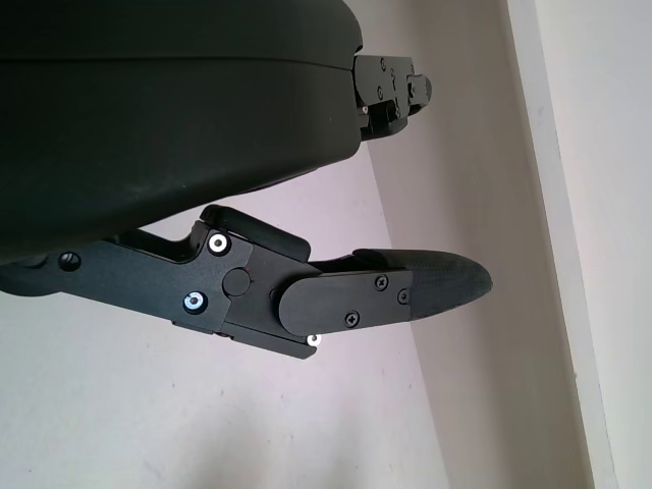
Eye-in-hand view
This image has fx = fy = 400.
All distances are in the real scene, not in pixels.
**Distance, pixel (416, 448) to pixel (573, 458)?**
Close to 21.9 centimetres.

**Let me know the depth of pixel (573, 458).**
Approximately 55.0 centimetres.

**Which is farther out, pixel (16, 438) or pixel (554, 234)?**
pixel (554, 234)

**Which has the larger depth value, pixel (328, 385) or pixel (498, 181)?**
Pixel (498, 181) sits farther back.

